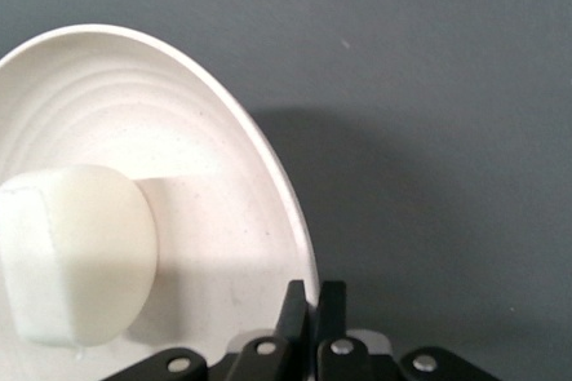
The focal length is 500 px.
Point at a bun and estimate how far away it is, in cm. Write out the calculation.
Position in the image: (71, 253)
Opposite edges: (64, 166), (94, 345)
Apparent size = √((94 - 64)² + (345 - 166)²) = 181 px
True size ≈ 5.8 cm
Depth = focal length · true size / apparent size = 500 · 5.8 / 181 = 16.0 cm
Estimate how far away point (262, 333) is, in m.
0.141
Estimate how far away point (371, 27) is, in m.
0.245
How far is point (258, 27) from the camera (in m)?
0.261
